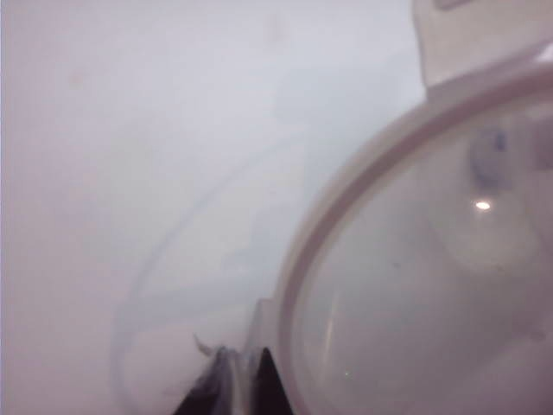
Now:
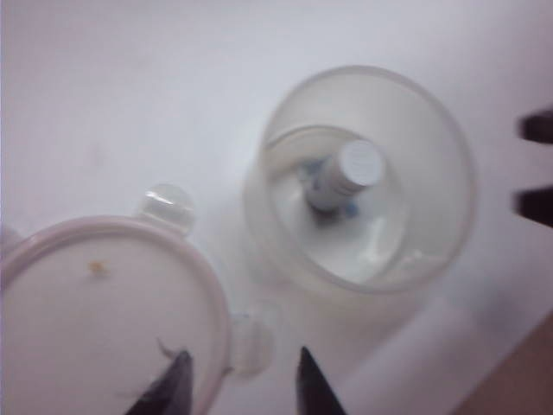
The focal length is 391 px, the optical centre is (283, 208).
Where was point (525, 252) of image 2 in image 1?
out of view
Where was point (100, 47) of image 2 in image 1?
out of view
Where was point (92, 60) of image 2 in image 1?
out of view
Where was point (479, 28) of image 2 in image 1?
out of view
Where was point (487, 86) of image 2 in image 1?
out of view
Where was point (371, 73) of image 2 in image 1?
out of view
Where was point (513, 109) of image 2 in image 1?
out of view
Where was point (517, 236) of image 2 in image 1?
out of view
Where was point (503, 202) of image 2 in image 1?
out of view
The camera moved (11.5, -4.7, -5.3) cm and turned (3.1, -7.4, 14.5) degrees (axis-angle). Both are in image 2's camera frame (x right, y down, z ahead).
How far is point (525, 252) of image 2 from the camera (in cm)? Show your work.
Match in image 1: out of view, so can't triangulate
Estimated depth ~ 36.8 cm
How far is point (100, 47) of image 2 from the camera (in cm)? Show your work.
Match in image 1: out of view, so can't triangulate
Estimated depth ~ 29.3 cm
